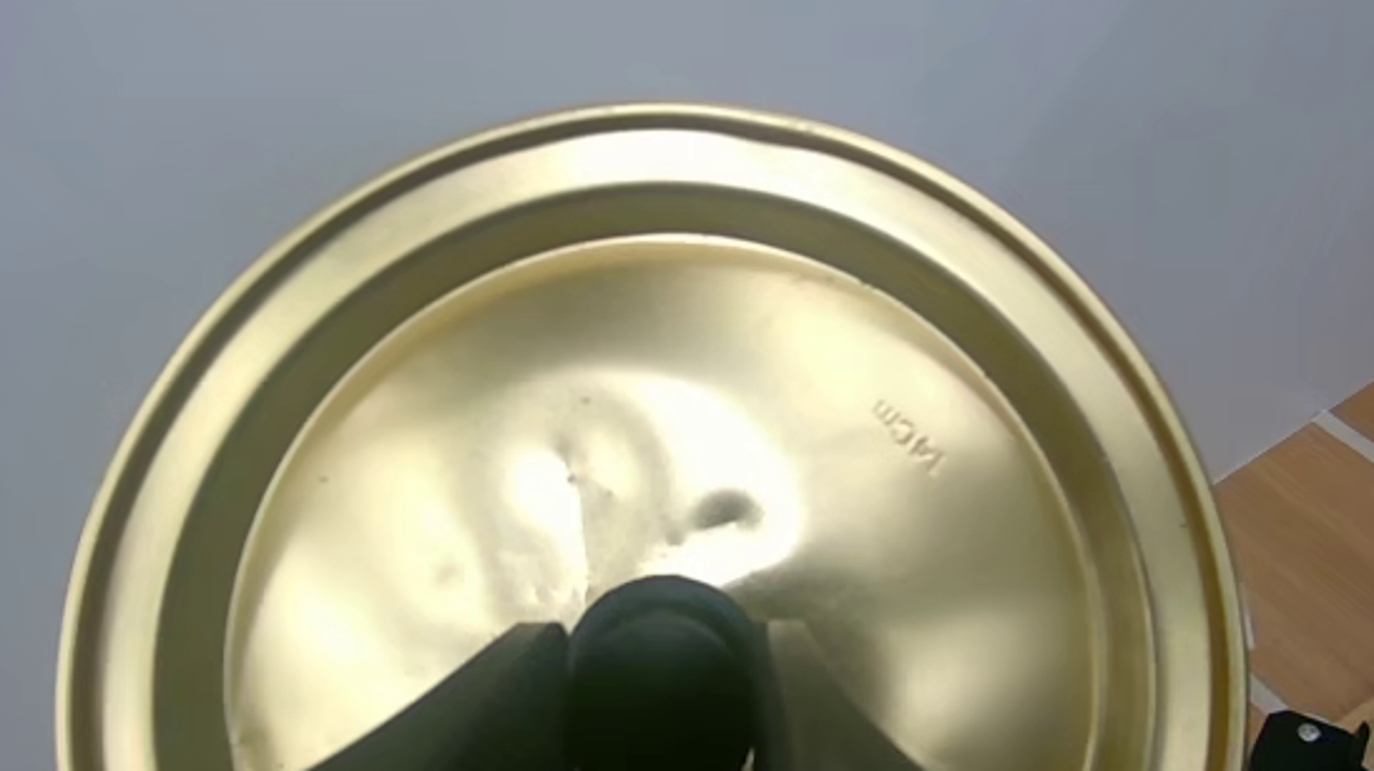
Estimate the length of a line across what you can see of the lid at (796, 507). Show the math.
Actual size ≈ 15.6 cm
Opposite edges: (111, 467), (1219, 532)
Apparent size = √((1219 − 111)² + (532 − 467)²) = 1110 px
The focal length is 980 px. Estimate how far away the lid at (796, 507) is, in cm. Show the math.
Distance = focal length × actual size / apparent size = 980 × 15.6 / 1110 = 13.8 cm
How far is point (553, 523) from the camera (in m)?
0.143
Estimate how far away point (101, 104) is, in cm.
22.8
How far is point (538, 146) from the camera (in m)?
0.143
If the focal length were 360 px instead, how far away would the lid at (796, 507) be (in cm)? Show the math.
Distance = focal length × actual size / apparent size = 360 × 15.6 / 1110 = 5.1 cm
